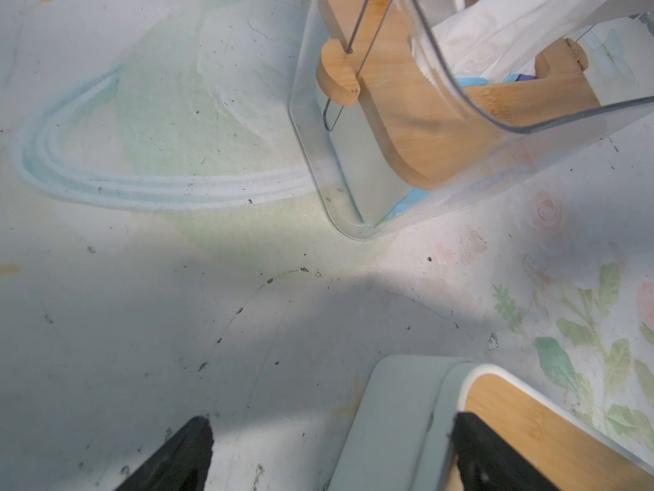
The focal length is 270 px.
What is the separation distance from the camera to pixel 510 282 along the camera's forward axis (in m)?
0.22

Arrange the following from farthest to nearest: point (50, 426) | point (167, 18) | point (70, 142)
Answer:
1. point (167, 18)
2. point (70, 142)
3. point (50, 426)

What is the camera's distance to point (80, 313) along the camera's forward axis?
12.8 centimetres

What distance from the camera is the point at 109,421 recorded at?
12.0cm

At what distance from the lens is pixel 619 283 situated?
0.862 ft

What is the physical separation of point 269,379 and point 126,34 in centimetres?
20.5

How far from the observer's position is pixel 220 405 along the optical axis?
5.27 inches

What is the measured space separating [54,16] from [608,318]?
456 mm

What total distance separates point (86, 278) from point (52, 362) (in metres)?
0.04

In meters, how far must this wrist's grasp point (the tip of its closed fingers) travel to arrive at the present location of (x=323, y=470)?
0.07

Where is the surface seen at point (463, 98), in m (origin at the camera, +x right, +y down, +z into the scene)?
(0.038, -0.038, 0.079)

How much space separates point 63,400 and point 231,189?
0.392 feet

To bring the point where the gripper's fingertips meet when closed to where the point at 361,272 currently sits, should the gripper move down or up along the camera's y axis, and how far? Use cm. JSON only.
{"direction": "up", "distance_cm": 3.9}

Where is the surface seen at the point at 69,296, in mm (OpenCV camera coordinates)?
(-120, 22, 129)

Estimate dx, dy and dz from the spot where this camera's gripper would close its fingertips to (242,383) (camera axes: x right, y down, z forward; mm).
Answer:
(-46, 11, 48)

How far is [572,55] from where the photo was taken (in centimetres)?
18.3

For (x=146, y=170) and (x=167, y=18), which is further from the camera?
(x=167, y=18)

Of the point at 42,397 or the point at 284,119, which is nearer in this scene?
the point at 42,397

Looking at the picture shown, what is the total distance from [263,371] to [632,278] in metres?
0.37

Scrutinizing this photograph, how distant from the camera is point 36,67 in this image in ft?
0.50

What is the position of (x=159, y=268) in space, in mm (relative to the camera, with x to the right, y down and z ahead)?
(-87, 12, 143)

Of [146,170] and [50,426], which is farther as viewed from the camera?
[146,170]

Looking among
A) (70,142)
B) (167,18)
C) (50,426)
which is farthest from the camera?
(167,18)

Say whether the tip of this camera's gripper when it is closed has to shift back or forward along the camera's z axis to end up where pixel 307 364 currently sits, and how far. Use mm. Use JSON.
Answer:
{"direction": "forward", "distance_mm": 60}

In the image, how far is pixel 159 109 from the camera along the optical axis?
0.544 feet

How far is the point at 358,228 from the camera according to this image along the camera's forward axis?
183 mm

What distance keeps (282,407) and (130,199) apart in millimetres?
130
